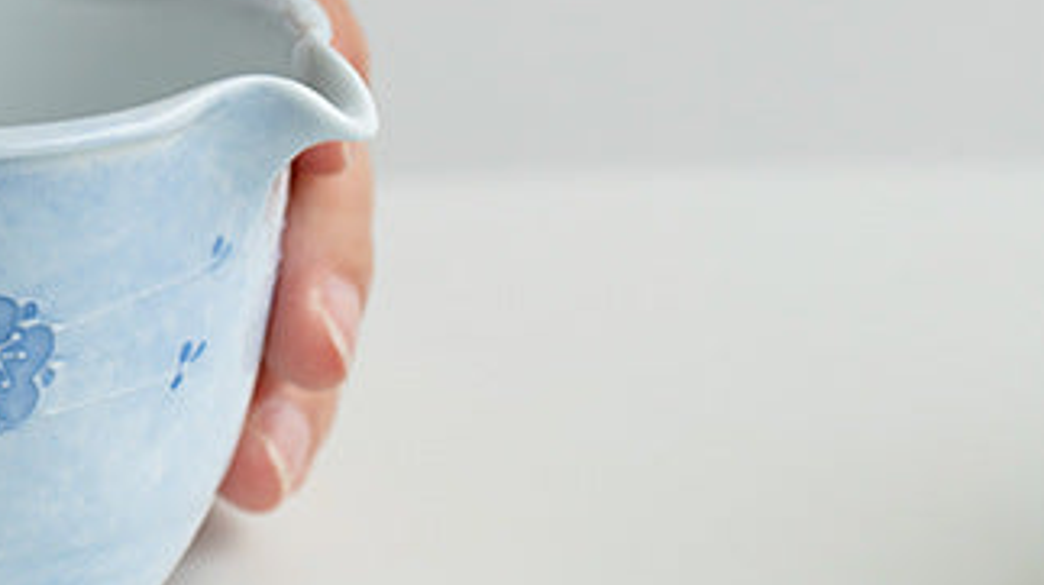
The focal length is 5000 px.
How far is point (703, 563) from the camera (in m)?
0.61
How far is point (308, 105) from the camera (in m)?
0.56
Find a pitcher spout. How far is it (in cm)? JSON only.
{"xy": [305, 98], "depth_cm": 55.5}
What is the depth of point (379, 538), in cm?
62.1
